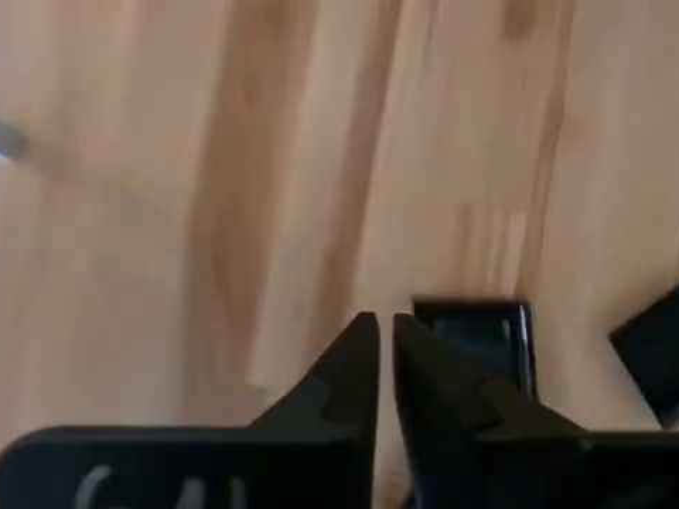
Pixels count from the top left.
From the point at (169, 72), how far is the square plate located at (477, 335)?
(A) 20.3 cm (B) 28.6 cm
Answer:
A
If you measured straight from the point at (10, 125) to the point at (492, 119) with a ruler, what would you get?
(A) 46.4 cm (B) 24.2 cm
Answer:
B
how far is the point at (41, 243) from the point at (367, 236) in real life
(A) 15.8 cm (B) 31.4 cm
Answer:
A
